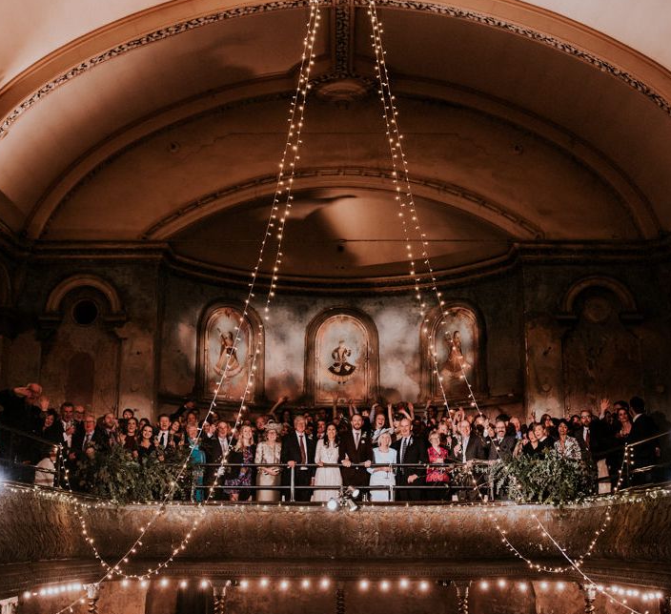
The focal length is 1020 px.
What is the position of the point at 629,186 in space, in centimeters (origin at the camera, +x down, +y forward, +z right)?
(-204, 1717, 496)

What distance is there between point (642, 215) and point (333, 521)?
783 cm

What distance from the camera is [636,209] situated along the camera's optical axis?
1718 centimetres

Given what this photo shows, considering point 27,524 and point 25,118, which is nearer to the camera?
point 27,524

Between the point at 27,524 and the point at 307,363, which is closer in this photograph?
the point at 27,524

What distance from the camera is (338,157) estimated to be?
58.5 feet

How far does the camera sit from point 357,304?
19.8 m

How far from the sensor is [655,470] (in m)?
11.3

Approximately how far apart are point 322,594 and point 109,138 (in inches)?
332

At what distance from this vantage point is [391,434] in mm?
13907

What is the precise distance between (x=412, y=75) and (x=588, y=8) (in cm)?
370

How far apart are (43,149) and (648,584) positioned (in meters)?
11.1

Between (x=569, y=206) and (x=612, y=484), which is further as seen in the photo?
(x=569, y=206)

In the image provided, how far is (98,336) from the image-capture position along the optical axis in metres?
17.1

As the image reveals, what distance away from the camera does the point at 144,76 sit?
1620 cm

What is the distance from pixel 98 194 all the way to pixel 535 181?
297 inches

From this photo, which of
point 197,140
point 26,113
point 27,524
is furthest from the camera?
point 197,140

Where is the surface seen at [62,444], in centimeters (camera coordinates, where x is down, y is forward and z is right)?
(165, 1218, -327)

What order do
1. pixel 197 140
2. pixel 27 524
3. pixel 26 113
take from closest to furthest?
pixel 27 524
pixel 26 113
pixel 197 140

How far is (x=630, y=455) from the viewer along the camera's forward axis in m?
11.4

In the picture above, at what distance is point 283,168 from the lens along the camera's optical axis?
58.1 feet

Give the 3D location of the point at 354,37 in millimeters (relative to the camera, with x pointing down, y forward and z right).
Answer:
(-4264, 16105, 294)

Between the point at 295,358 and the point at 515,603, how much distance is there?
248 inches
